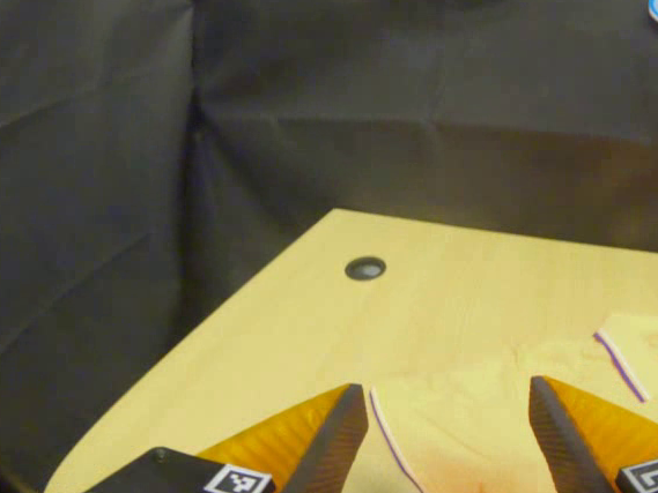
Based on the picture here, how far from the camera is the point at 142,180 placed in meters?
0.800

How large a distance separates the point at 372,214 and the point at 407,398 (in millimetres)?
416

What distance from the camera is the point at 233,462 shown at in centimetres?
9.2

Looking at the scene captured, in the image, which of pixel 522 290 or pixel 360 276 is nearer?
pixel 522 290

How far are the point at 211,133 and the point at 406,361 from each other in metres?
0.733

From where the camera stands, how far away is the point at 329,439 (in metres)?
0.110

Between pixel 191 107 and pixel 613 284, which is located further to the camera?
pixel 191 107

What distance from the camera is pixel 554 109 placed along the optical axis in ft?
1.227

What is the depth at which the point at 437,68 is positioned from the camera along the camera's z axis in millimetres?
440

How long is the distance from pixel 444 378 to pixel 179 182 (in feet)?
2.658

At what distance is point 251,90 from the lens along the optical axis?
0.672 metres

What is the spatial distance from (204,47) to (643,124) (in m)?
0.857

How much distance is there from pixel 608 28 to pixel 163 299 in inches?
43.41

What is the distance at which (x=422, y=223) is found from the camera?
59.1cm

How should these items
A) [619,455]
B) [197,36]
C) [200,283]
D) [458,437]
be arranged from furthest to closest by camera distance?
1. [200,283]
2. [197,36]
3. [458,437]
4. [619,455]

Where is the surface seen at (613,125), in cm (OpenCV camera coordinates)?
(34.4, -17.4, 33.5)

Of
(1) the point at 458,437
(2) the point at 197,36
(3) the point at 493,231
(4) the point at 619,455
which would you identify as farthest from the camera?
(2) the point at 197,36

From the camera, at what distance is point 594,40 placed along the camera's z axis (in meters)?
0.290

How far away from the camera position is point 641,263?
14.79 inches

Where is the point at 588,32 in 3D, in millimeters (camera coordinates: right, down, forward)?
(286, -297, 290)

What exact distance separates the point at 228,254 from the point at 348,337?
703mm

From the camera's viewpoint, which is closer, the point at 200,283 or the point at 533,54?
the point at 533,54

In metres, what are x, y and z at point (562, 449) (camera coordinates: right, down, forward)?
(0.066, 0.077, 0.083)
